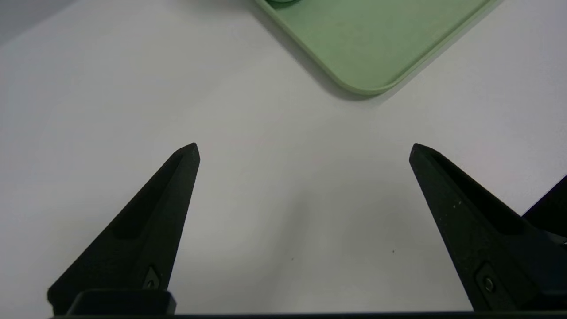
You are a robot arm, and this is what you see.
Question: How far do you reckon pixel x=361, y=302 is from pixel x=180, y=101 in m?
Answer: 0.199 meters

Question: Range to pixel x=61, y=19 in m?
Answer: 0.246 meters

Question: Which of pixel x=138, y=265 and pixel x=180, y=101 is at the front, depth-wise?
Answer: Pixel x=138, y=265

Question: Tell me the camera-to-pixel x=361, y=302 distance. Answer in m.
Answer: 0.191 meters

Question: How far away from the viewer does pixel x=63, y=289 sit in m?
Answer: 0.061 meters

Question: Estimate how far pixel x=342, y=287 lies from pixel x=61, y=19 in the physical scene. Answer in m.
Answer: 0.318 meters

